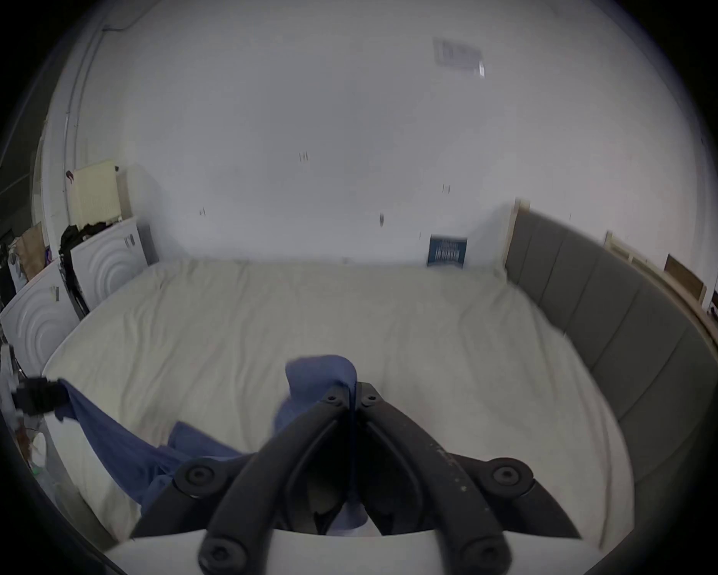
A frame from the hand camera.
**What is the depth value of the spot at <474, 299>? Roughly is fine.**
Approximately 65 centimeters.

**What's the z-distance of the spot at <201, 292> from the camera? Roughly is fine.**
Approximately 70 centimeters.

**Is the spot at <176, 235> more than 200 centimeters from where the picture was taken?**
No.

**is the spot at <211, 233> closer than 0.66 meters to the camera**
No.

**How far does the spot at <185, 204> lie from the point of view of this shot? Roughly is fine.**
Approximately 96 centimeters.

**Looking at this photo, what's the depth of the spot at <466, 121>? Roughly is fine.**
Approximately 67 centimeters.

